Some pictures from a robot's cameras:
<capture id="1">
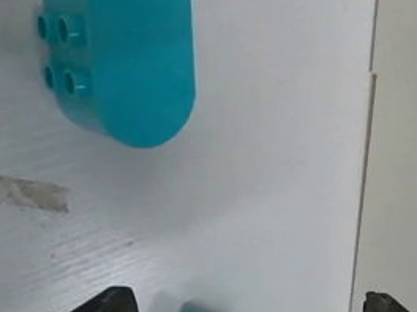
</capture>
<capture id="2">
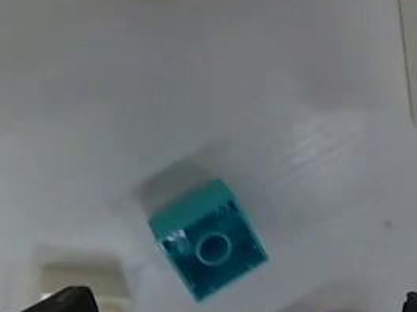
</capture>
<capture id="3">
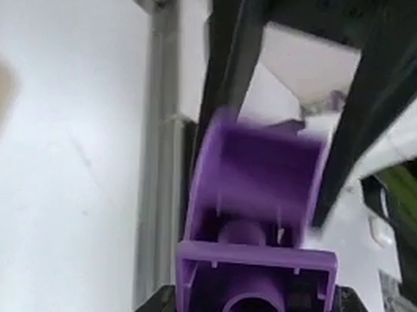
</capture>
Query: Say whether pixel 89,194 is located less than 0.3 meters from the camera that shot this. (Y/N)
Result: N
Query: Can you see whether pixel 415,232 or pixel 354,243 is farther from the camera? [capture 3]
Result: Pixel 415,232
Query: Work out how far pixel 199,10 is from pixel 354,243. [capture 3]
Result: 0.424 meters
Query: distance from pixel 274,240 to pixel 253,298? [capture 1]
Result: 0.031 meters
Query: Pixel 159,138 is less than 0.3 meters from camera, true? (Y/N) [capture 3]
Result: N
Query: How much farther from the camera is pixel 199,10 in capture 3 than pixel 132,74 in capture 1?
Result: 0.597 meters
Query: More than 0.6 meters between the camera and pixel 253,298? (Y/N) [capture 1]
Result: N
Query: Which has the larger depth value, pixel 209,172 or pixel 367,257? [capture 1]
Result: Pixel 367,257
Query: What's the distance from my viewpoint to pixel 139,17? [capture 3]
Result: 0.710 meters
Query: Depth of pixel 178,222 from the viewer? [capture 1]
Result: 0.269 meters
